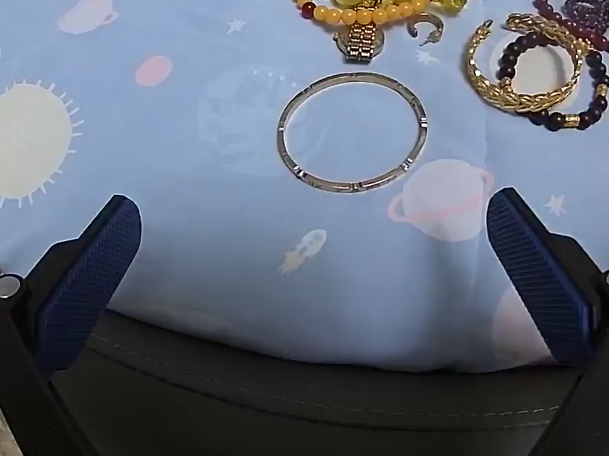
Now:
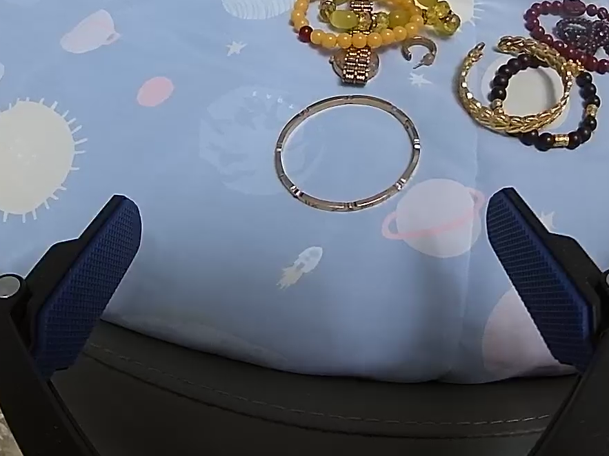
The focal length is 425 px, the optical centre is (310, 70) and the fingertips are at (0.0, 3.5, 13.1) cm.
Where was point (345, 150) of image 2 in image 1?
[350, 128]
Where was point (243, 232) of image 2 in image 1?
[243, 215]
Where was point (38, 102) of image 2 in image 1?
[36, 84]
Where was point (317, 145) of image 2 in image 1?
[321, 124]
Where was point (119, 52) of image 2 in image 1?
[117, 32]
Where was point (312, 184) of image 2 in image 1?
[316, 164]
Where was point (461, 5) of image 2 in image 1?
out of view
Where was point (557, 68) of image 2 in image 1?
[567, 47]
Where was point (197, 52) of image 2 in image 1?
[197, 30]
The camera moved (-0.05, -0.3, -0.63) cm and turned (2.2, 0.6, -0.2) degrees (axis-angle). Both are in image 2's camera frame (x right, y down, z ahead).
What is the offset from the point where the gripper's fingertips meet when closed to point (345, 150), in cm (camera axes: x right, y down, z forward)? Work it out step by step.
In image 1: (350, 128)
Lens distortion: small
Without the rotation = (350, 128) rotated by (-2.2, -0.6, 0.2) degrees = (346, 145)
Disparity in y = 145 - 150 = -5 px, too small to triangulate
Depth by eye ≈ 17.7 cm
Right of the camera = (x - centre x) * depth / focal length = (345 - 310) * 17.7 / 425 = 1.5 cm
Down from the camera = (y - centre y) * depth / focal length = (150 - 70) * 17.7 / 425 = 3.3 cm
From the fingertips = (right, down, depth) - fingertips = (1.5, 3.3, 17.7) - (0.0, 3.5, 13.1) = (1.5, -0.2, 4.6) cm
Is that point where the fingertips would close? no
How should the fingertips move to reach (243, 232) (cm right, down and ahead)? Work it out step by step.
In image 1: (243, 215)
Lens distortion: small
Without the rotation = (243, 215) rotated by (-2.2, -0.6, 0.2) degrees = (237, 233)
Disparity in x = 237 - 243 = -6 px, too small to triangulate
Depth by eye ≈ 15.3 cm
Right of the camera ≈ -2.6 cm
Down from the camera ≈ 6.2 cm
From the fingertips = (right, down, depth) - fingertips = (-2.6, 6.2, 15.3) - (0.0, 3.5, 13.1) = (-2.6, 2.7, 2.2) cm
Is that point where the fingertips would close? no
